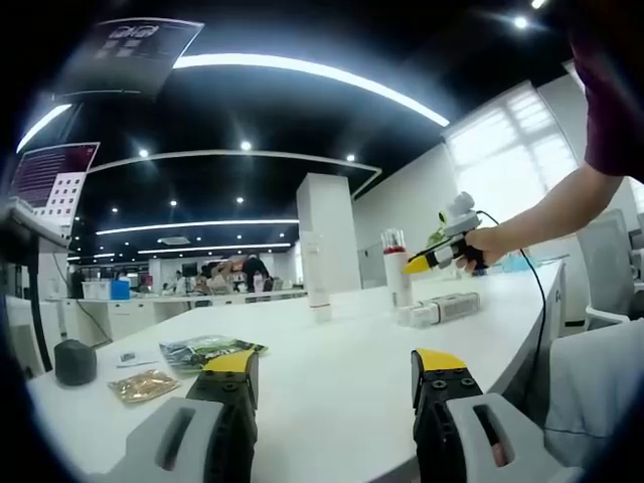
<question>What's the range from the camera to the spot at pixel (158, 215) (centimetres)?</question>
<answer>358.7cm.</answer>
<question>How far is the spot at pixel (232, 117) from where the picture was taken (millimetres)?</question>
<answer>1935mm.</answer>
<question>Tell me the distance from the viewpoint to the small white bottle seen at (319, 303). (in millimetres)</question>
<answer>411mm.</answer>
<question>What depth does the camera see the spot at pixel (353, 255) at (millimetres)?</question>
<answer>3193mm.</answer>
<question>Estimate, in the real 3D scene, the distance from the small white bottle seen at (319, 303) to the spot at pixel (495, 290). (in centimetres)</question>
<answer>42.7cm.</answer>
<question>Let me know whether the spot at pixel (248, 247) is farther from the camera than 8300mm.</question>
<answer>No.</answer>
